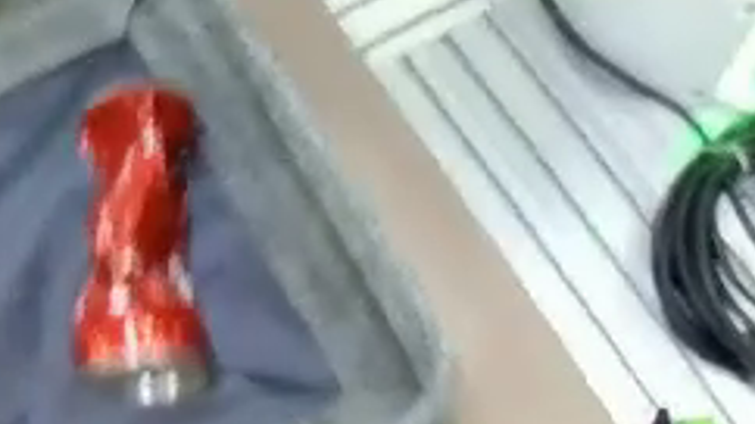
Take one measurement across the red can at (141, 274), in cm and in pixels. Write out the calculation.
Physical size: about 12.4 cm
Endpoints: (141, 85), (141, 400)
Size in the image = 400 - 85 = 315 px
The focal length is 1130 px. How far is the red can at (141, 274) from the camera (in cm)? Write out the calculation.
Distance from the camera = focal length * physical size / size in the image = 1130 * 12.4 / 315 = 44.5 cm
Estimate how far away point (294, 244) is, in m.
0.454
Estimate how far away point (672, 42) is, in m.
0.593
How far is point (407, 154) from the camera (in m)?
0.488
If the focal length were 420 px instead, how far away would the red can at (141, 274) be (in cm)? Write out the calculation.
Distance from the camera = focal length * physical size / size in the image = 420 * 12.4 / 315 = 16.5 cm
